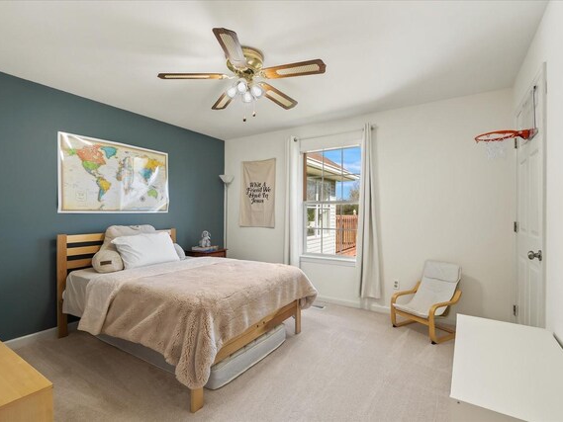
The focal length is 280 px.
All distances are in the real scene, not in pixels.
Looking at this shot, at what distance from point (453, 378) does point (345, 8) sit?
2098 mm

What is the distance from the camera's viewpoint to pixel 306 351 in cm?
264

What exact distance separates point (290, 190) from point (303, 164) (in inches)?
19.3

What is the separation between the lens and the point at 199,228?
181 inches

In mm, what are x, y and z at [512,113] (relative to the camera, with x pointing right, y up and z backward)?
(2356, 1005, -2953)

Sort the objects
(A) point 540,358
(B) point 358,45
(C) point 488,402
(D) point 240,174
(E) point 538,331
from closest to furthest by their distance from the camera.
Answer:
1. (C) point 488,402
2. (A) point 540,358
3. (E) point 538,331
4. (B) point 358,45
5. (D) point 240,174

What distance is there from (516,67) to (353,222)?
2362 millimetres

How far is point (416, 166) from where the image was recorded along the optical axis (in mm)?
3504

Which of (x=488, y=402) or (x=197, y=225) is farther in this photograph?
(x=197, y=225)

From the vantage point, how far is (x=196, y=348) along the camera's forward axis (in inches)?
69.8

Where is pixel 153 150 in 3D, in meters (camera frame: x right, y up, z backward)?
(-1.79, 0.85, -3.89)

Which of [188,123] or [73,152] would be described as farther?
[188,123]

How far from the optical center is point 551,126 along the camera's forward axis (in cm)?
170

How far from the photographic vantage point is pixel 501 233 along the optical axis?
304 centimetres

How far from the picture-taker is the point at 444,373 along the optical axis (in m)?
2.30

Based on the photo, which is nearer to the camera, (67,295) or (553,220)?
(553,220)

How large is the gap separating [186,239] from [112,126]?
1.88 m

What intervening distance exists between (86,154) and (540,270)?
4249 millimetres

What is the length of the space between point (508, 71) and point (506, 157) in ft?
2.77

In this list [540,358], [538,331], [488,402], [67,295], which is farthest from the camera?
[67,295]

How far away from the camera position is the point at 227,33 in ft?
5.20

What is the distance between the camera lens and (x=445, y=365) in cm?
242

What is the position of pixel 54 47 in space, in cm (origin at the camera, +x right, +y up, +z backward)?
(-181, 130, -220)
